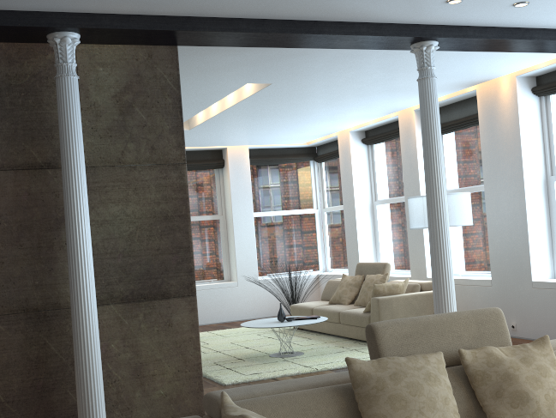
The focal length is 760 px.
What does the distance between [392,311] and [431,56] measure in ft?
11.9

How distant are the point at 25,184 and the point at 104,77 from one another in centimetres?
98

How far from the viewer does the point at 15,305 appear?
17.1ft

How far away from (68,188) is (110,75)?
97 cm

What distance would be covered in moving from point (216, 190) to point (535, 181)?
240 inches

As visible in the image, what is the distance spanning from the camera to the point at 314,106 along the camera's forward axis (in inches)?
379

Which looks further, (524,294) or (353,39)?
(524,294)

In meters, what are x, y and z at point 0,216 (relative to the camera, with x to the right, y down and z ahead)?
(-1.93, 0.05, 5.20)

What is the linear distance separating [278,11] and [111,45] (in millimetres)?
1253

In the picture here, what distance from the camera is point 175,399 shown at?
18.4 ft

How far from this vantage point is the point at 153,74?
5711 millimetres

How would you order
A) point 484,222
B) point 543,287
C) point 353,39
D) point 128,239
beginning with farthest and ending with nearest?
point 484,222
point 543,287
point 353,39
point 128,239

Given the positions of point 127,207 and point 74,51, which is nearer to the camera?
point 74,51

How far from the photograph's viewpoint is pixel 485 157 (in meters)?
9.35

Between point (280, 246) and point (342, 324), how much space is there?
412 cm

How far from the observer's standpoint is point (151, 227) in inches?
222

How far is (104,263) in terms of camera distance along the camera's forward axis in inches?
215

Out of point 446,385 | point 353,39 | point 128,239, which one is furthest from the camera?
point 353,39

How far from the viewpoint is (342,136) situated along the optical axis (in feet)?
41.3

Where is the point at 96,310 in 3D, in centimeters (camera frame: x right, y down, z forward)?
(-125, 70, 518)

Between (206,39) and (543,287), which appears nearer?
(206,39)

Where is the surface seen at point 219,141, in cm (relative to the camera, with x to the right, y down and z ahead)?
(-94, -109, 1221)

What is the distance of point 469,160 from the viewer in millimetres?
10228
